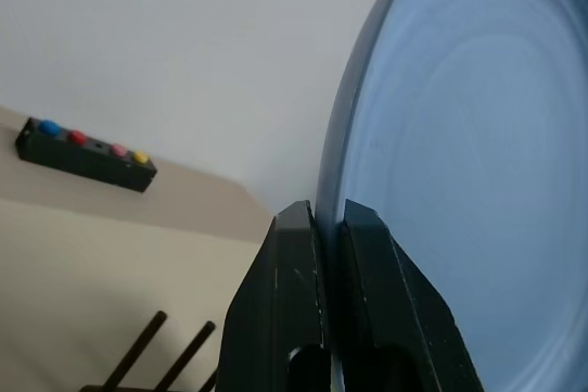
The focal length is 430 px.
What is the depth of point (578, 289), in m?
0.18
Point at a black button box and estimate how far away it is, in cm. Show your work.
Pixel: (87, 155)
Opposite edges: (18, 135), (156, 173)
Size in the image = √((156 - 18)² + (173 - 135)²) = 143 px
Physical size ≈ 17.0 cm
Depth = focal length × physical size / size in the image = 430 × 17.0 / 143 = 51.1 cm
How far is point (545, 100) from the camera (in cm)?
16.1
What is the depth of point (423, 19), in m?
0.12
